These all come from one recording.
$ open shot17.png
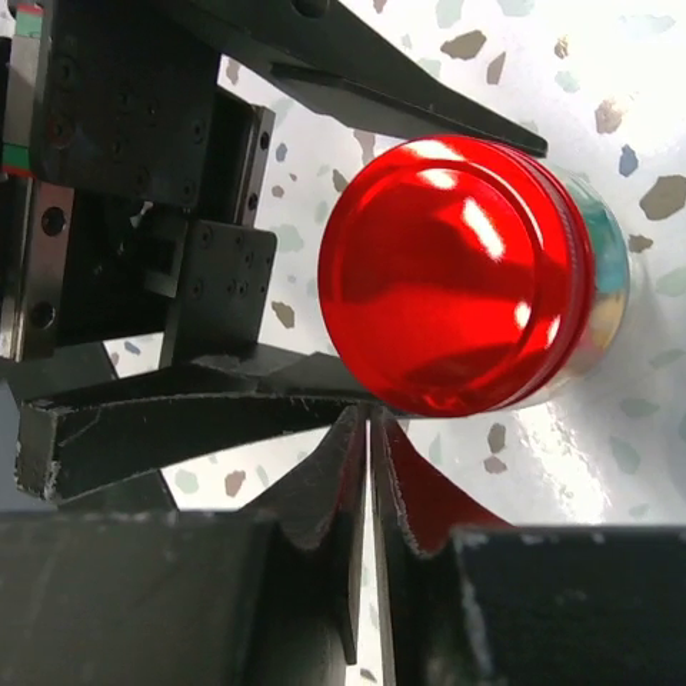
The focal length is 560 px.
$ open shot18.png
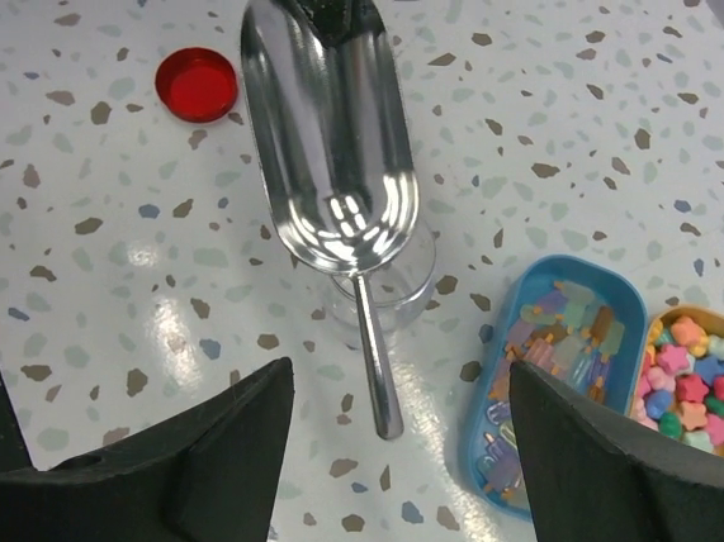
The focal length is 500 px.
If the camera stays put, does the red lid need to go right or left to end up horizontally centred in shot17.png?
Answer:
Left
